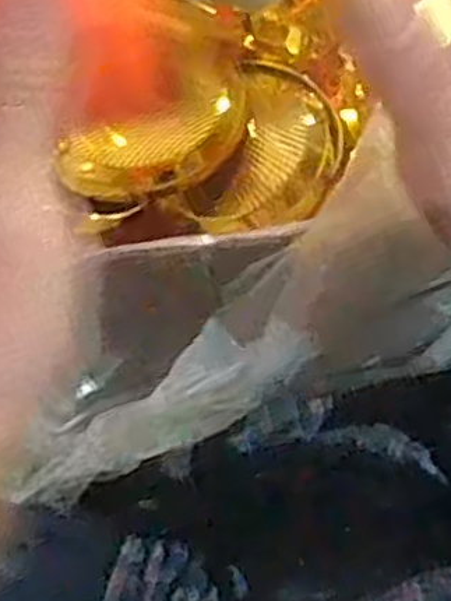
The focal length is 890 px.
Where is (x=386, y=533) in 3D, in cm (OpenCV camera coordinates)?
(8.0, 11.5, 48.2)

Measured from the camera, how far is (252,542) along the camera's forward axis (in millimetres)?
485

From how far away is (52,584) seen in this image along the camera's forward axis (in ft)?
1.471

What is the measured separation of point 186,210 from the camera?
0.388 metres

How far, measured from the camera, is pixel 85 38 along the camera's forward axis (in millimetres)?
194

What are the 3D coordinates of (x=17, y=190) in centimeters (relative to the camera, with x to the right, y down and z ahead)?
(-4.8, -2.5, 20.1)

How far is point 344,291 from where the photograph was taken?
345 millimetres

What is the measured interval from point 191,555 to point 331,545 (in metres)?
0.071

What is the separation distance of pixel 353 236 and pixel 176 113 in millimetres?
105

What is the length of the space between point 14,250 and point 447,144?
12.0 cm

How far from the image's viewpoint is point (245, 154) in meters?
0.390

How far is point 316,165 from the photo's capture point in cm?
38.3

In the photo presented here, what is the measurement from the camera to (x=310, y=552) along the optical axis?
19.03 inches

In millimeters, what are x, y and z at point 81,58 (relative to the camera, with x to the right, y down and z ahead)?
(-32, -55, 194)

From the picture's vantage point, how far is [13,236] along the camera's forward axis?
0.207 meters
